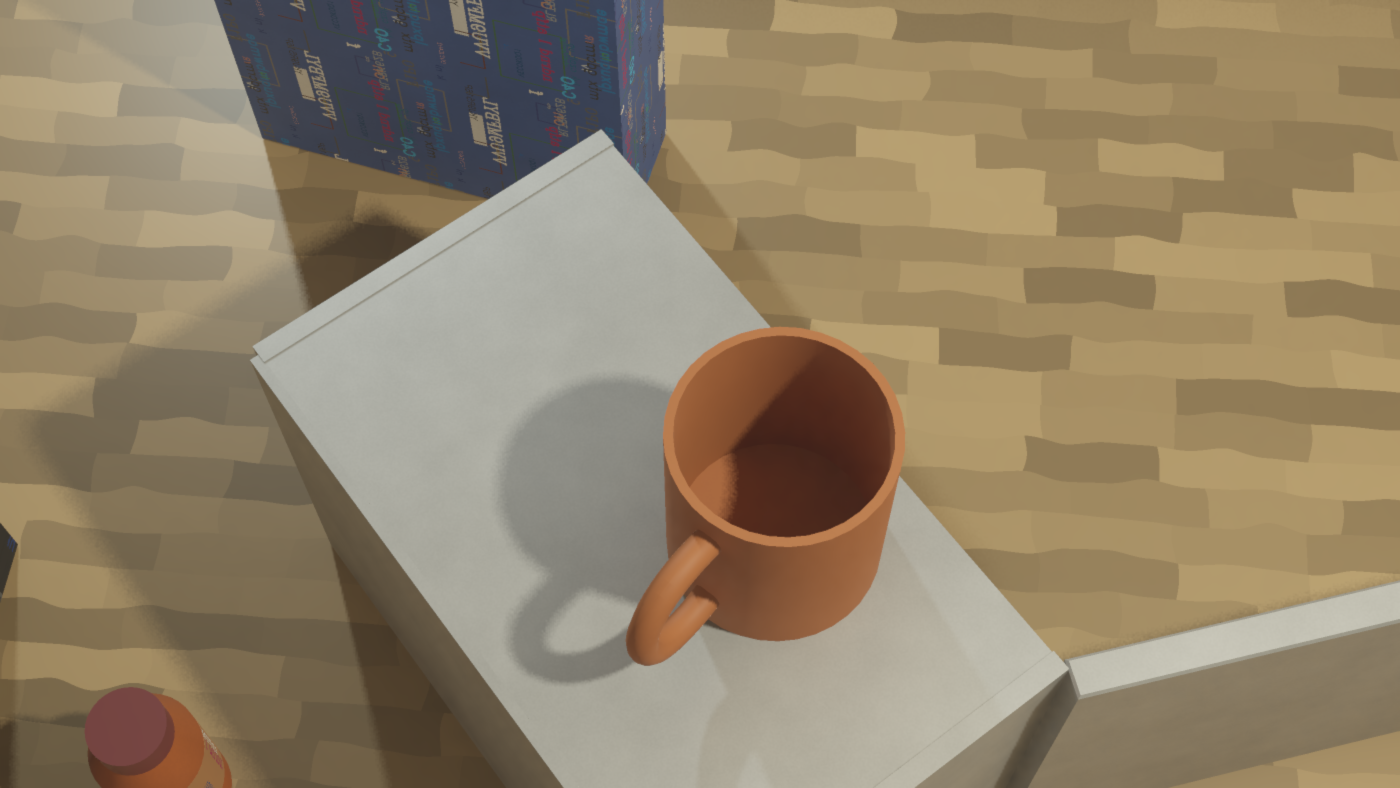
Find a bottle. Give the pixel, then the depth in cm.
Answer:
[150,744], 73.9 cm

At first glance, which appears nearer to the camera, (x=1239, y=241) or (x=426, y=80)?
(x=426, y=80)

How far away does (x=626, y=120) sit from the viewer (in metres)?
0.858

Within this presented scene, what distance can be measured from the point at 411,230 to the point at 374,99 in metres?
0.070

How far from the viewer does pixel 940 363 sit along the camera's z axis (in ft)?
2.971

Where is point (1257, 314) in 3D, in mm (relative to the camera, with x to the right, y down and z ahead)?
(254, -36, 917)

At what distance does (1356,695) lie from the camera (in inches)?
29.54

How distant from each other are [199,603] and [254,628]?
2.7cm

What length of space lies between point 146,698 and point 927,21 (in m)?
0.496

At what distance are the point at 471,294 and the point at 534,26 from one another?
0.460 feet

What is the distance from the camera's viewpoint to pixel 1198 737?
74.9 cm

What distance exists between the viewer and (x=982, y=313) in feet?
3.008

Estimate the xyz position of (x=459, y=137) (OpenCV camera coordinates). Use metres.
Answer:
(-0.107, -0.115, 0.900)

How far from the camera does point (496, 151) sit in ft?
2.955

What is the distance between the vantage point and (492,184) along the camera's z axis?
3.045 feet

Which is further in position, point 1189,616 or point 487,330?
point 1189,616

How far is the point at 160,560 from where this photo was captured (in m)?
0.863

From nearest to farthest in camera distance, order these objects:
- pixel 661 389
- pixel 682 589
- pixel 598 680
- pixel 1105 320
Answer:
1. pixel 682 589
2. pixel 598 680
3. pixel 661 389
4. pixel 1105 320
